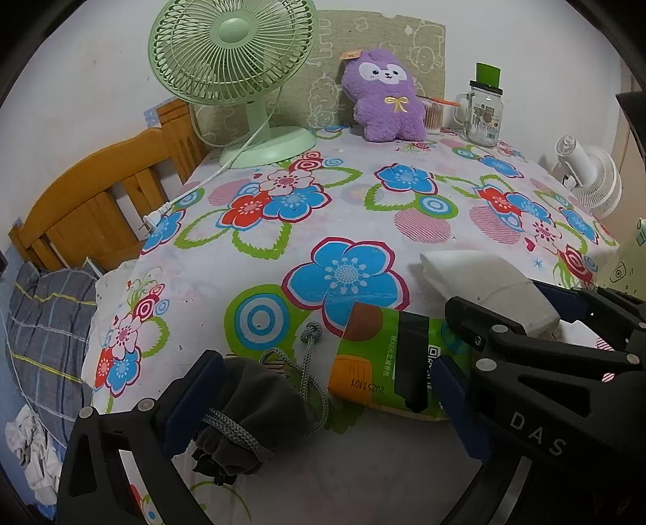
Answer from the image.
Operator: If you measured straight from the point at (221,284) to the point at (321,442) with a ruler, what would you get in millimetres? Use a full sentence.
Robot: Between the point at (221,284) and the point at (321,442), the distance is 134 millimeters.
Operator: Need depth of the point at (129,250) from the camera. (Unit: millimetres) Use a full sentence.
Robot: The point at (129,250) appears at a camera distance of 551 millimeters.
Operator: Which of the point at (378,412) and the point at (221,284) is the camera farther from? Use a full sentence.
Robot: In terms of distance to the camera, between the point at (378,412) and the point at (221,284) the larger belongs to the point at (221,284).
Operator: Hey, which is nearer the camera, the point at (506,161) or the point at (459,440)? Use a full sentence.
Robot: Measured from the camera, the closer of the point at (506,161) and the point at (459,440) is the point at (459,440).
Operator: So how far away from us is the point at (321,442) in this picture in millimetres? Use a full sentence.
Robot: From the look of it, the point at (321,442) is 108 millimeters from the camera.
